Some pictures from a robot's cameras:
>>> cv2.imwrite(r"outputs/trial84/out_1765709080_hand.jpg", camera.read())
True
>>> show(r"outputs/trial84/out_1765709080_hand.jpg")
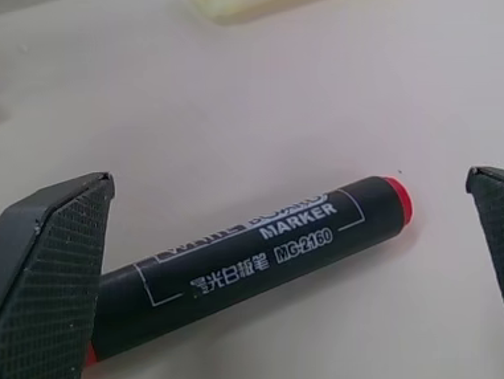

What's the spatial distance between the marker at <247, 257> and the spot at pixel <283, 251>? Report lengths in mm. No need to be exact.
10 millimetres

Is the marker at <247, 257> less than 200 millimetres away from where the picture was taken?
yes

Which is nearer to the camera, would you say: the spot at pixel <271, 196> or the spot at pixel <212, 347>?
the spot at pixel <212, 347>

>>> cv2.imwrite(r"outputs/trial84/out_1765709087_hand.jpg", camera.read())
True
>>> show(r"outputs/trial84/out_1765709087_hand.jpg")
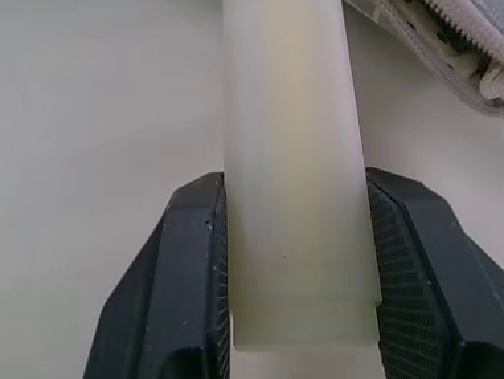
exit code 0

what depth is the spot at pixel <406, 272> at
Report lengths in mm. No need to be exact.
70 millimetres

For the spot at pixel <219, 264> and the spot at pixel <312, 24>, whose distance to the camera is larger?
the spot at pixel <312, 24>

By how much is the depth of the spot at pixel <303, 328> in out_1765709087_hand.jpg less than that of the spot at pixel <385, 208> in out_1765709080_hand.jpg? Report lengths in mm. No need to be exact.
67 millimetres

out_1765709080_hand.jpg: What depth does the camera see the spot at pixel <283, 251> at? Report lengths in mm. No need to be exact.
136 millimetres

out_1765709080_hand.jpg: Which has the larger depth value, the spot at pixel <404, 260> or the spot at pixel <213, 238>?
the spot at pixel <404, 260>

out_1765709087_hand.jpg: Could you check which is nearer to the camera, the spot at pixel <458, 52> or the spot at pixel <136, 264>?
the spot at pixel <136, 264>

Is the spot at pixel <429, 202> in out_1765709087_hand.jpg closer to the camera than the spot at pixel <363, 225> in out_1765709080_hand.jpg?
yes

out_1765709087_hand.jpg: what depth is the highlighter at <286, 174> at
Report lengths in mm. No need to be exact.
88 millimetres

